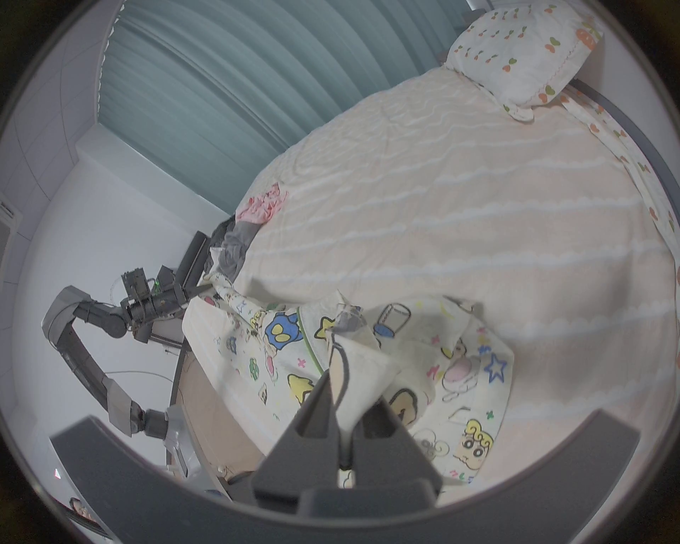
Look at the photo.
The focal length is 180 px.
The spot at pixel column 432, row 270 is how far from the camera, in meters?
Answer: 0.205
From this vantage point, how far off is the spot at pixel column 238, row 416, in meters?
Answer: 0.311
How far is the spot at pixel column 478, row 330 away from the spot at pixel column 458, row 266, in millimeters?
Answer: 77
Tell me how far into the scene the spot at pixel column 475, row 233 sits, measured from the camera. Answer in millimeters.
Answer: 191
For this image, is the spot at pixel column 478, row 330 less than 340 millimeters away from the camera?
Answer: yes
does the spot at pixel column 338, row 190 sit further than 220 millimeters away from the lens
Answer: yes
